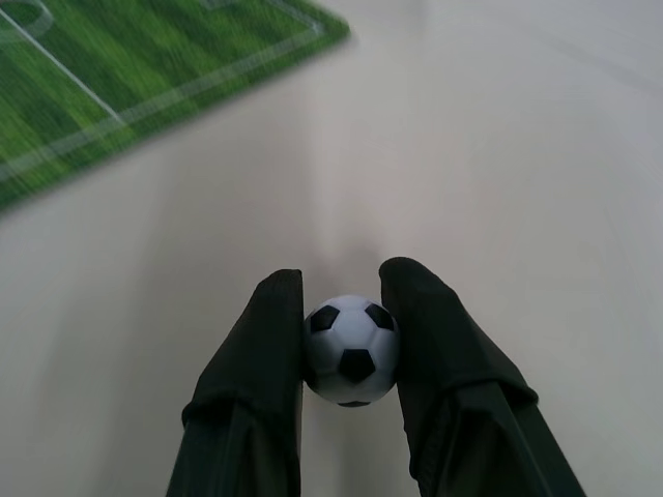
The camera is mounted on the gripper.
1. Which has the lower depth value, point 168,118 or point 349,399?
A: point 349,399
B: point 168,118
A: point 349,399
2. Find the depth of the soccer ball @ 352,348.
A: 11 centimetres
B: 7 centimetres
B: 7 centimetres
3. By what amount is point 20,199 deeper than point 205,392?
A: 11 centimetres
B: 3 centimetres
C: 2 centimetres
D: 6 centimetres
D: 6 centimetres
